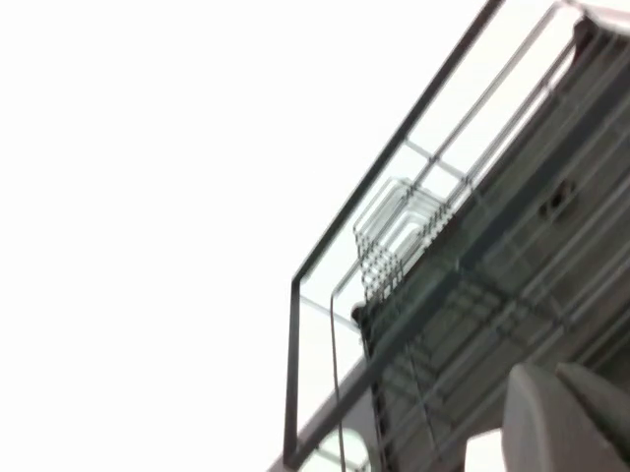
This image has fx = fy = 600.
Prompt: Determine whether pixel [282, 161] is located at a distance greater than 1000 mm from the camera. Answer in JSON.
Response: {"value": false}

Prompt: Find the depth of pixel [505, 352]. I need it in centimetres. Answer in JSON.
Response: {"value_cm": 46.2}

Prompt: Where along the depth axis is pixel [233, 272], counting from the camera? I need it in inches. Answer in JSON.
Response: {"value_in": 28.3}

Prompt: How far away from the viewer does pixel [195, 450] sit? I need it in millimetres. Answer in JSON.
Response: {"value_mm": 832}

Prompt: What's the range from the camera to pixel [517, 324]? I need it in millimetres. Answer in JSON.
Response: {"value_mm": 465}

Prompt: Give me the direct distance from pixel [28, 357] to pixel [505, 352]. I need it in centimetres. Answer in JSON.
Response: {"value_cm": 58.6}

